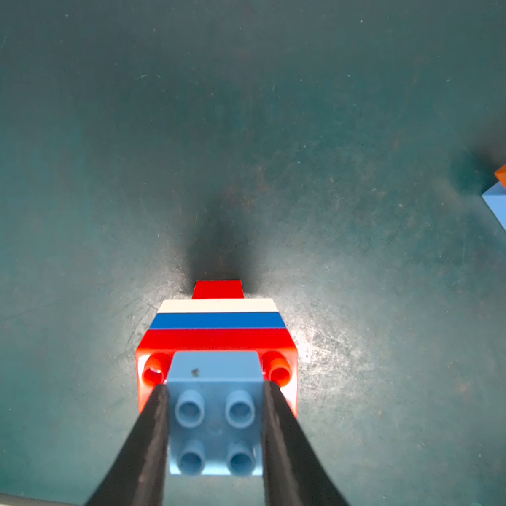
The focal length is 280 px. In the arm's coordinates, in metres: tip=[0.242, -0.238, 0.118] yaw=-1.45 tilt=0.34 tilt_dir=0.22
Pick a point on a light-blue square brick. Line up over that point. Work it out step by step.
Light-blue square brick: pixel (214, 416)
Where the gripper would land: (213, 406)
Gap right in the image ≈ 0.000 m
Gap up in the image ≈ 0.004 m
Image right, in the arm's axes = (cos(yaw), sin(yaw)) = (cos(-1.45), sin(-1.45)) = (0.121, -0.993)
Image up, in the arm's axes = (-sin(yaw), cos(yaw)) = (0.993, 0.121)
Move = gap right × image right + gap up × image up = 0.000 × (0.121, -0.993) + 0.004 × (0.993, 0.121) = (0.004, 0.000) m
Goal = tip + move = (0.242, -0.238) + (0.004, 0.000) = (0.246, -0.238) m
Length of the move = √(0.004² + 0.000²) = 0.004 m
Lined up already (within 0.02 m)? 0.004 < 0.02, so yes
